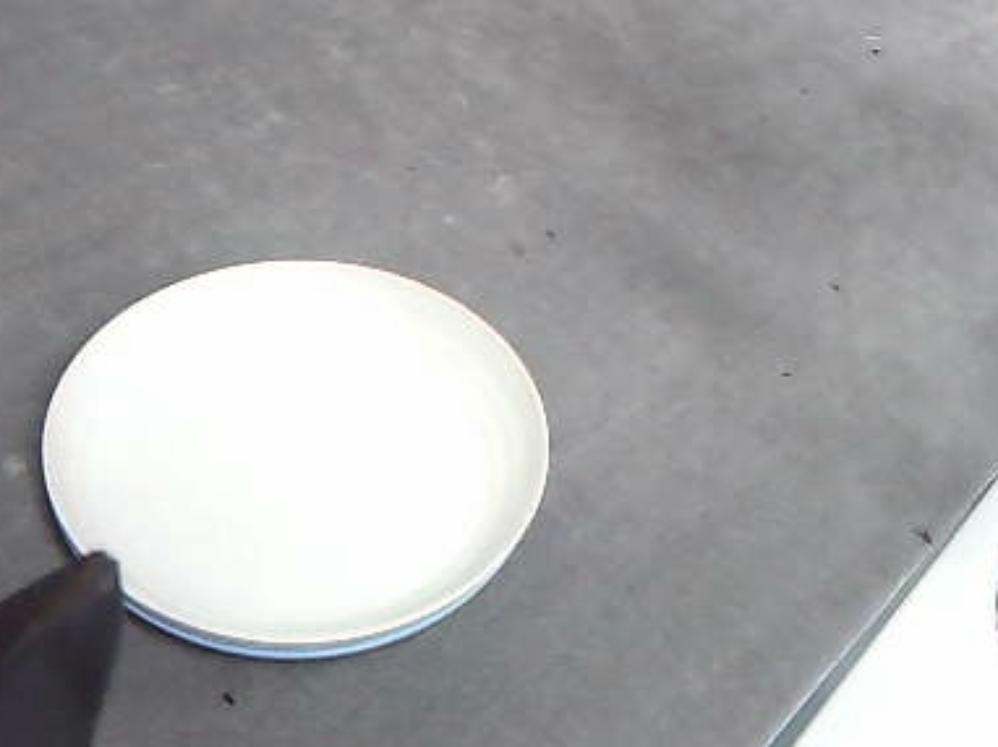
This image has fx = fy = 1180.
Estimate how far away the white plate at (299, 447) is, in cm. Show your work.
Actual size ≈ 20.9 cm
Opposite edges: (45, 459), (547, 459)
Size in pixels = 547 − 45 = 502 px
Distance = focal length × actual size ÷ size in pixels = 1180 × 20.9 ÷ 502 = 49.1 cm
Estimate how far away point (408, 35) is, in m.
0.748
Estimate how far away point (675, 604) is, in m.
0.509
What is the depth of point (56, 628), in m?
0.108
